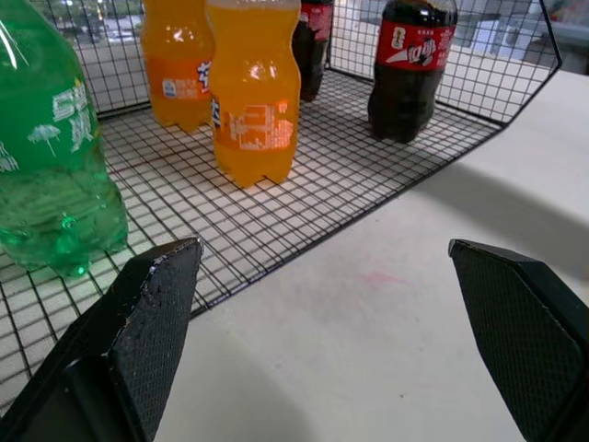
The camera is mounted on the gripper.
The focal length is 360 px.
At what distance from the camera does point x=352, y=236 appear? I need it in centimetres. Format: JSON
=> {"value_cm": 23.5}
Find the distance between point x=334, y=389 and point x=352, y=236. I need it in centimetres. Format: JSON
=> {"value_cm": 10.4}
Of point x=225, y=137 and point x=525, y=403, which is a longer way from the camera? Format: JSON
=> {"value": "point x=225, y=137"}
